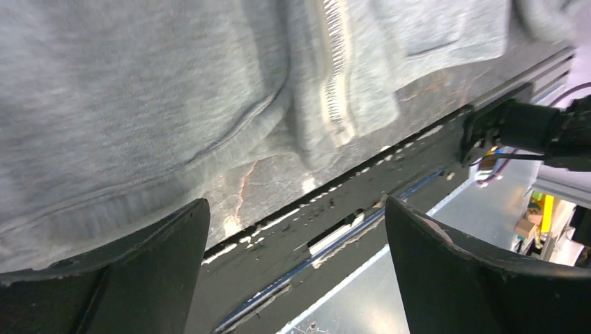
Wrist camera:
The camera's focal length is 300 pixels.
Q1. What's the z-distance of the point at (469, 167) from the camera, in cm? Round it.
A1. 42 cm

Q2. What's the camera depth reading for the point at (3, 181), in cm? Round it.
A2. 10 cm

Q3. Ranking the point at (428, 141) and the point at (193, 170) by distance from the camera, which comes out farther?
A3. the point at (428, 141)

Q4. the camera and the point at (397, 172) less than 70 cm apart? Write 1 for yes and 0 for no.
A4. 1

Q5. Calculate the distance from the point at (469, 167) to the point at (428, 141). Report lengths in cm. Round it.
A5. 13 cm

